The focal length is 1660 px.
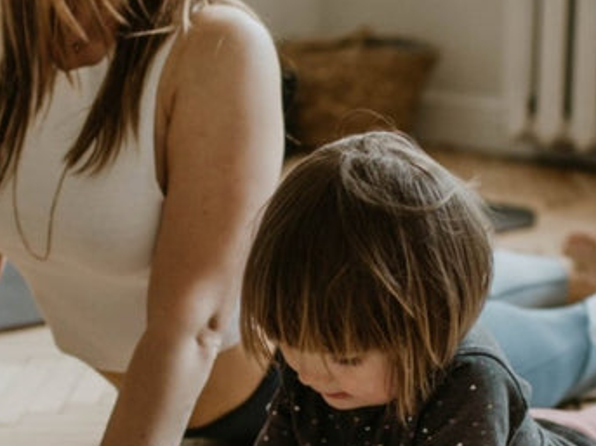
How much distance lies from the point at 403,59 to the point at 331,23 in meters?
0.60

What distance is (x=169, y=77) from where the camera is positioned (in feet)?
5.53

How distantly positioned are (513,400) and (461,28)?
313cm

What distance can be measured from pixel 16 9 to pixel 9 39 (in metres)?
0.04

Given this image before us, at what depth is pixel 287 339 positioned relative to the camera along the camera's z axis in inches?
54.7

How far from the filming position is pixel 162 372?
161cm

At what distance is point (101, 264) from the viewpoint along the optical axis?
1.75 meters

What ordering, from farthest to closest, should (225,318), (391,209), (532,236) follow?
(532,236) → (225,318) → (391,209)

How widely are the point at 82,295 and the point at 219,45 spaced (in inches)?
13.3

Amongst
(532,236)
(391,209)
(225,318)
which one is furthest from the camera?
(532,236)

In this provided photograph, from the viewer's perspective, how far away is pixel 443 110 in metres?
4.61

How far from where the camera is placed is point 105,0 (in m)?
1.67

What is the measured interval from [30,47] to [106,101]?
11 centimetres

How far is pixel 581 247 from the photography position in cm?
266

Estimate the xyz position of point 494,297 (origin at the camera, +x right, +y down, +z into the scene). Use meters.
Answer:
(0.29, 0.11, 2.42)

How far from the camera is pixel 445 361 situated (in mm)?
1413

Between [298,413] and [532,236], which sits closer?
[298,413]

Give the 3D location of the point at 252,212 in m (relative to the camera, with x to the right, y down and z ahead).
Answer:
(-0.05, -0.01, 1.66)

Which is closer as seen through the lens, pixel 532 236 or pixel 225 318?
pixel 225 318

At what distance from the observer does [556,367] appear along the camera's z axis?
2.16m

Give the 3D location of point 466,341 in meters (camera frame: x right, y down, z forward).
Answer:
(0.15, 0.10, 1.45)

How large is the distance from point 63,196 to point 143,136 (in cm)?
11
